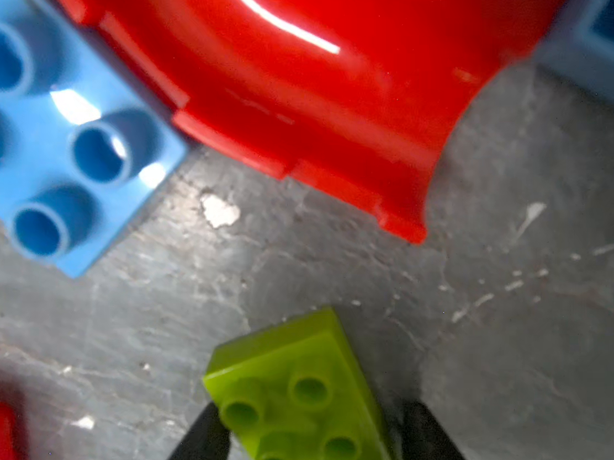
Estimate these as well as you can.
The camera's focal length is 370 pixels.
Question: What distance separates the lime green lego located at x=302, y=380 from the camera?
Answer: About 8.4 cm

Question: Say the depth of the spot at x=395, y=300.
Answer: About 8.5 cm

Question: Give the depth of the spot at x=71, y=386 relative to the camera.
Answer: About 10.1 cm

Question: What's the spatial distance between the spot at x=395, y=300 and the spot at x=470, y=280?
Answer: About 1.7 cm

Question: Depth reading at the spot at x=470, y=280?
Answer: About 8.1 cm

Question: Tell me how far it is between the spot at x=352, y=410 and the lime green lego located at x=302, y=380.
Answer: About 1.3 cm

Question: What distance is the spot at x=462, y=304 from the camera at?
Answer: About 8.4 cm

